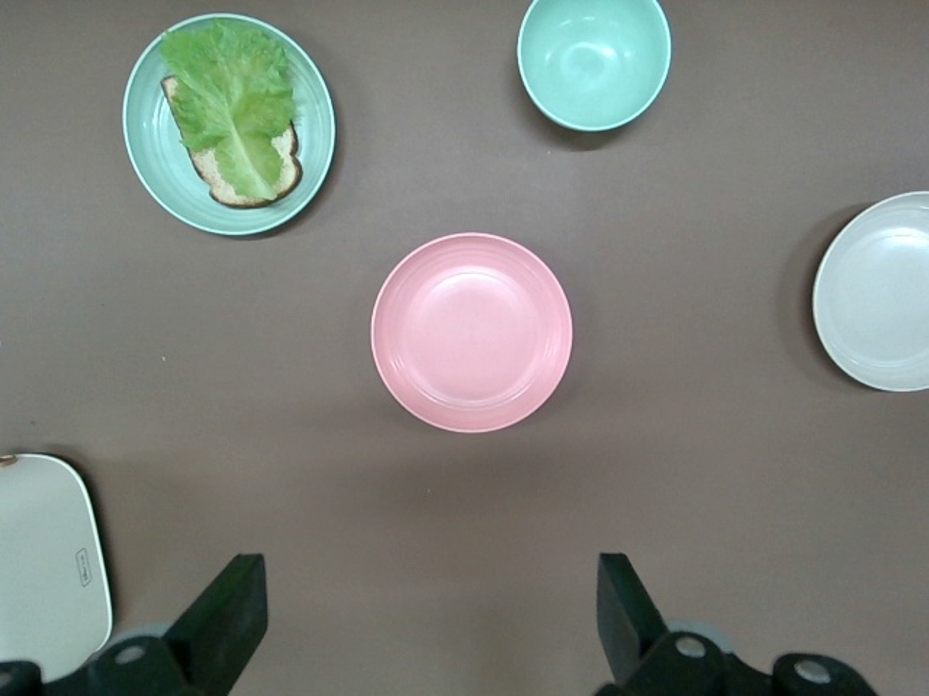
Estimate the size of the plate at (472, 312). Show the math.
Real size ≈ 19.6 cm
Opposite edges: (471, 232), (471, 431)
Size in pixels = 431 - 232 = 199 px
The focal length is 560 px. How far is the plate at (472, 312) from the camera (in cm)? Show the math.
Distance from the camera = focal length × real size / size in pixels = 560 × 19.6 / 199 = 55.2 cm
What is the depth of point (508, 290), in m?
0.563
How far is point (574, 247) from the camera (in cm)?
56.3
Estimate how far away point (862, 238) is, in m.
0.546
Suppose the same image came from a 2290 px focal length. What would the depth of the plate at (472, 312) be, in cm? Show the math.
Distance from the camera = focal length × real size / size in pixels = 2290 × 19.6 / 199 = 225.5 cm
